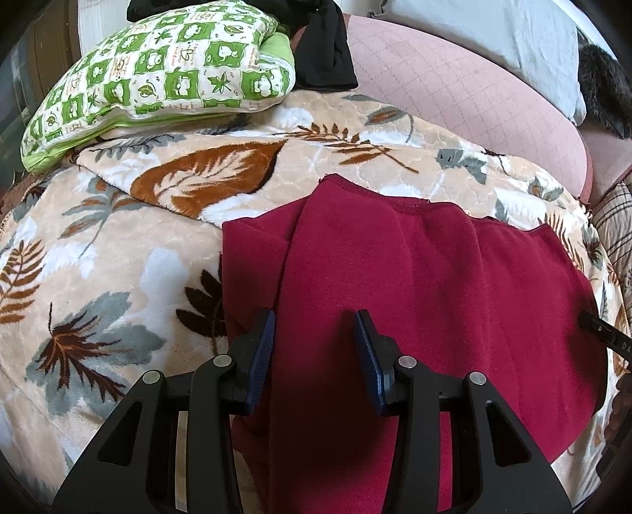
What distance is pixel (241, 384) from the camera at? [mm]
Around 70mm.
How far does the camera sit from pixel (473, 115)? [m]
Around 0.288m.
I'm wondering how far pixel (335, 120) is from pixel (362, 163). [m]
Around 0.135m.
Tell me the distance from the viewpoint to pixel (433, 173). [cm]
Around 23.2cm.
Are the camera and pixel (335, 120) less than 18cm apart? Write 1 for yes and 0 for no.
0
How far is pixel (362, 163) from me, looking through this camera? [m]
Around 0.229m.
